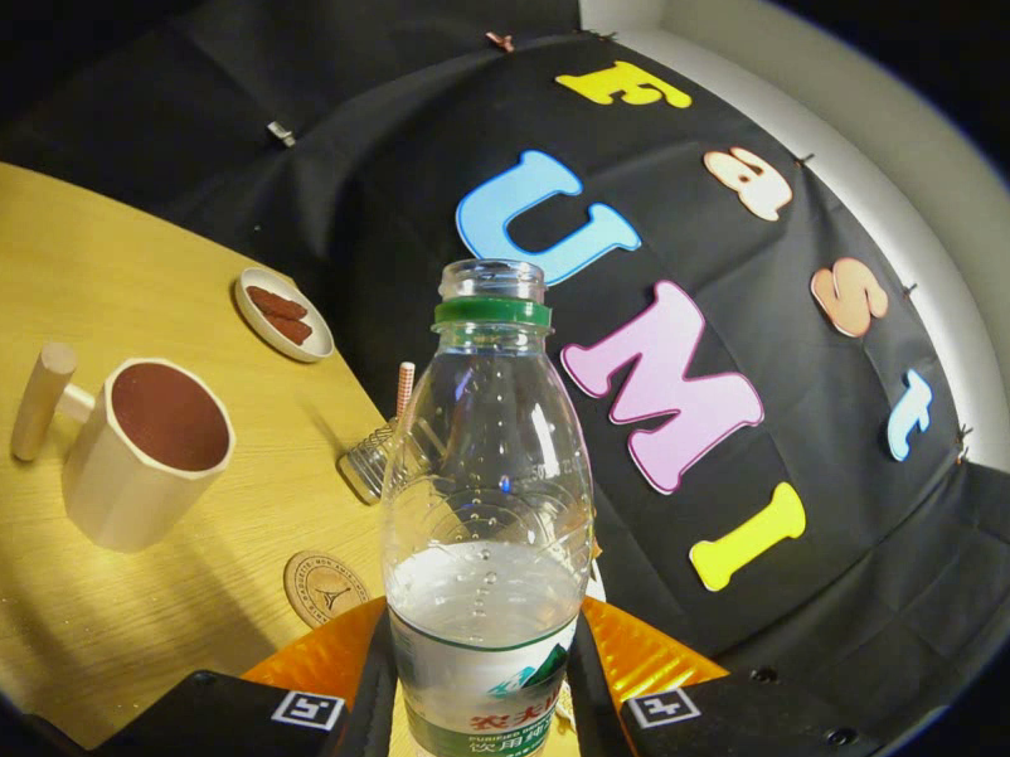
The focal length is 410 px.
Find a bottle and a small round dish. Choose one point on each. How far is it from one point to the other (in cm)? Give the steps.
Bottle: at (490, 480), depth ≈ 9.1 cm
Small round dish: at (305, 352), depth ≈ 56.0 cm
Difference in the image plane ≈ 30.5 cm
Depth difference = 56.0 − 9.1 = 46.9 cm
Straight-line distance = √(difference in the image plane² + depth difference²) = √(30.5² + 46.9²) = 55.9 cm
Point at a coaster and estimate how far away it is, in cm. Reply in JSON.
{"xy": [328, 591], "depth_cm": 29.3}
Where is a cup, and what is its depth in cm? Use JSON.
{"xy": [159, 421], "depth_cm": 16.1}
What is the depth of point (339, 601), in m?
0.291
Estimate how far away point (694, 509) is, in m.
0.697
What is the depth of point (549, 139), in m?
0.679
